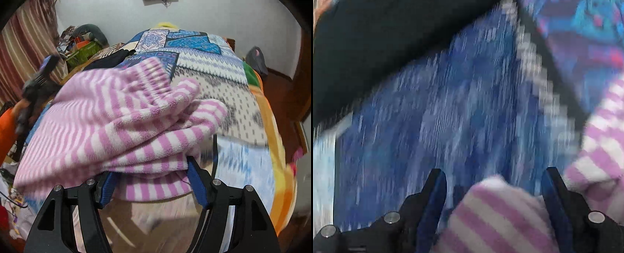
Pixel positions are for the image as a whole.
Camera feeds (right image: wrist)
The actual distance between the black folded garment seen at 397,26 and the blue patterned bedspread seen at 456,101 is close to 4.0 inches.
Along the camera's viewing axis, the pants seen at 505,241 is 4.0 inches out.
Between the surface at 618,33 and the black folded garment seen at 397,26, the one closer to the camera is the surface at 618,33.
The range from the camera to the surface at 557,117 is 5.0 inches.
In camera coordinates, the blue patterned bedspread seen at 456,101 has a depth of 7.0 inches.
